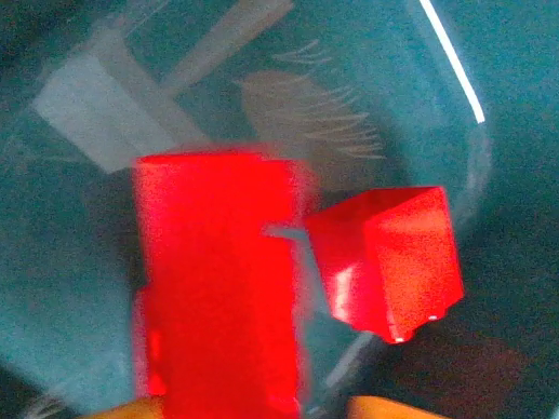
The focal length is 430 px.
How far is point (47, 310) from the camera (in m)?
0.113
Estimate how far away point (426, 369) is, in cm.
14.6
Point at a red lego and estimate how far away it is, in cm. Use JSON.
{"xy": [383, 243], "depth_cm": 12.2}
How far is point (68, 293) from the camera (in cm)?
11.5
